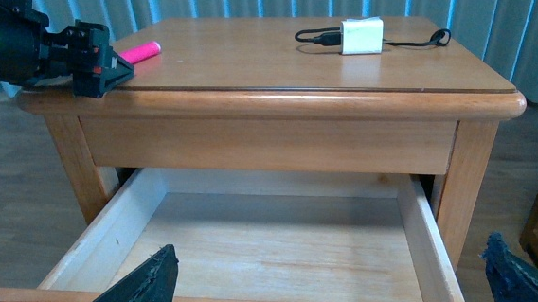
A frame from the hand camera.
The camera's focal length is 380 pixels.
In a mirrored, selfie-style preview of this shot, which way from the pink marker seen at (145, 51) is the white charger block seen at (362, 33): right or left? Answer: left
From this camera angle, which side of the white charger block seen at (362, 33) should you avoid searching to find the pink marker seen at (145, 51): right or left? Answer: right
